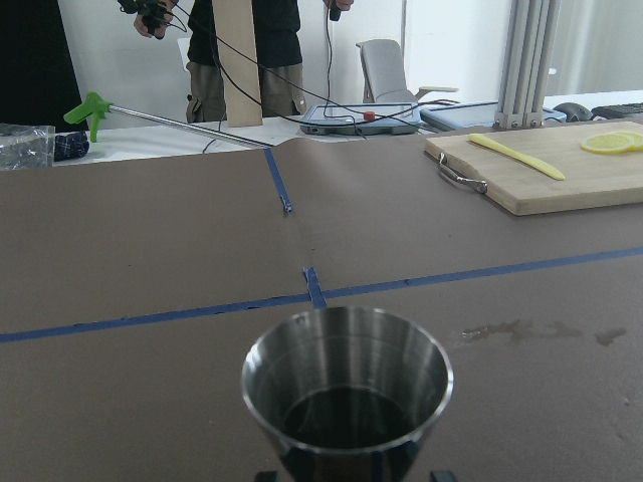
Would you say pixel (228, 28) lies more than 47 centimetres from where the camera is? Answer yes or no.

yes

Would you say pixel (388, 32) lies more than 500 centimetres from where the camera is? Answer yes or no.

no

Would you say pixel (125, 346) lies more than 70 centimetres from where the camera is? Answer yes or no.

no

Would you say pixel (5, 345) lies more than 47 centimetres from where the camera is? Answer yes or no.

no

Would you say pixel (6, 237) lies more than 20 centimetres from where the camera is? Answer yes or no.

yes

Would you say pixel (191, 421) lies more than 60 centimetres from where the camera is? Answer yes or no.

no

